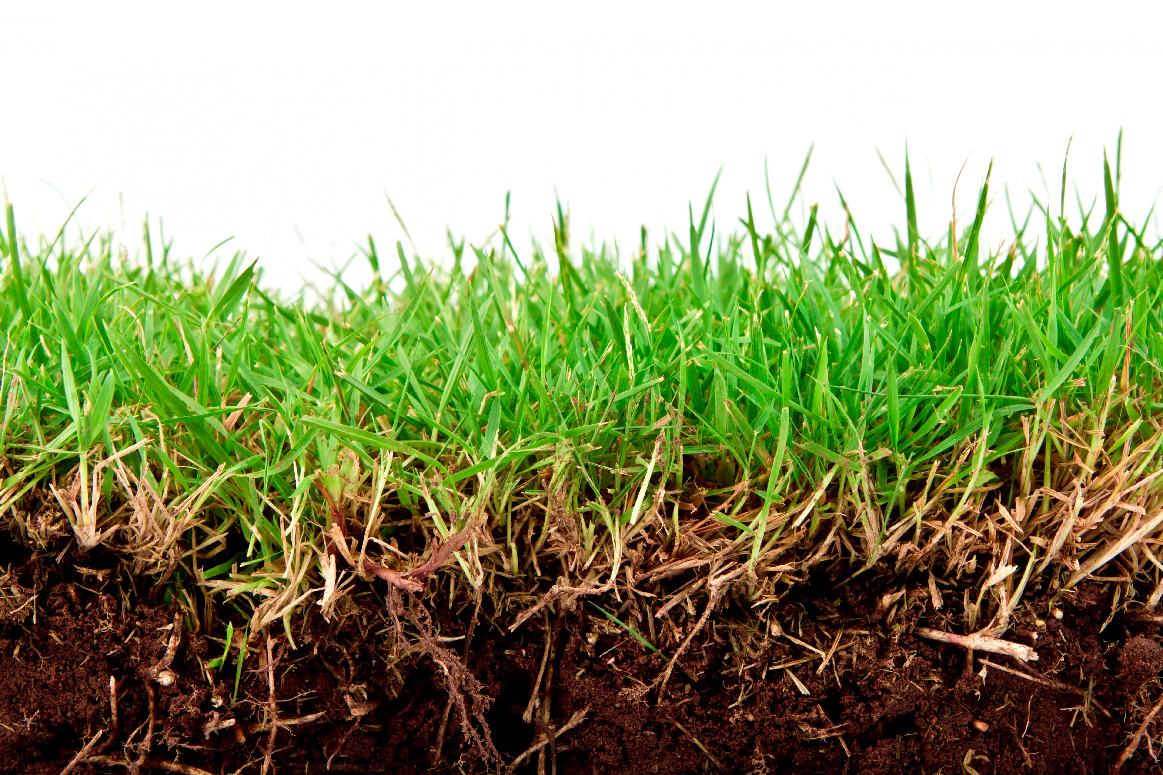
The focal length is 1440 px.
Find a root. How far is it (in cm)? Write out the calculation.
Pixel: (457, 683)
Endpoints: (412, 596), (498, 761)
Size in pixels = √((498 − 412)² + (761 − 596)²) = 186 px
Physical size ≈ 3.2 cm
Depth = focal length × physical size / size in pixels = 1440 × 3.2 / 186 = 24.8 cm
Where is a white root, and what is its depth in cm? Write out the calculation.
Pixel: (980, 643)
Endpoints: (913, 630), (1036, 654)
Size in pixels = √((1036 − 913)² + (654 − 630)²) = 125 px
Physical size ≈ 2.2 cm
Depth = focal length × physical size / size in pixels = 1440 × 2.2 / 125 = 25.3 cm
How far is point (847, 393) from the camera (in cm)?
26.1
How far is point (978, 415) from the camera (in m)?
0.263
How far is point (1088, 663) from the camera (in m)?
0.261
